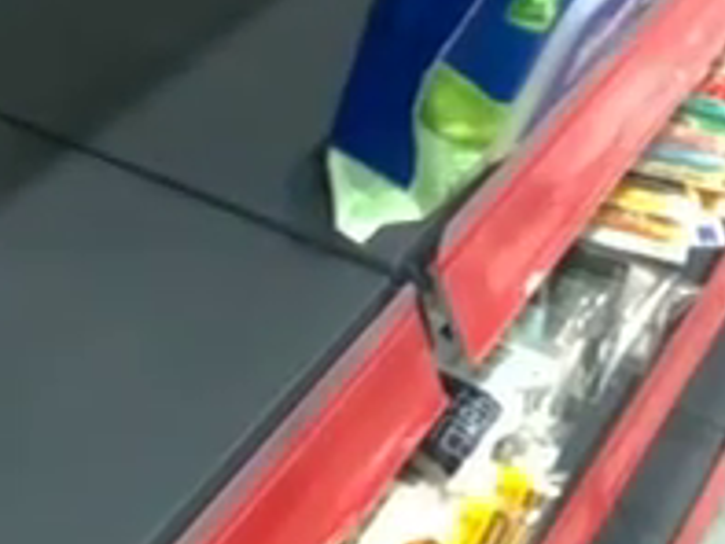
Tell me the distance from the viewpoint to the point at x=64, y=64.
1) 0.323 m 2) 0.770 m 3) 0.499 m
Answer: 3
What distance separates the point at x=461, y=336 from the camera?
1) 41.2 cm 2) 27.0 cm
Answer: 1
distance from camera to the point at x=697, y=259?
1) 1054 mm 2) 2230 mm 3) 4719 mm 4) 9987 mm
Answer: 1
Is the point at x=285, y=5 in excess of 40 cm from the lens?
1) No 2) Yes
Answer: 2
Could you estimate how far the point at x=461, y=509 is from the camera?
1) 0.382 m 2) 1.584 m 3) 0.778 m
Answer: 3
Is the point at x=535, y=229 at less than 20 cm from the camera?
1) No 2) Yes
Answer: 1
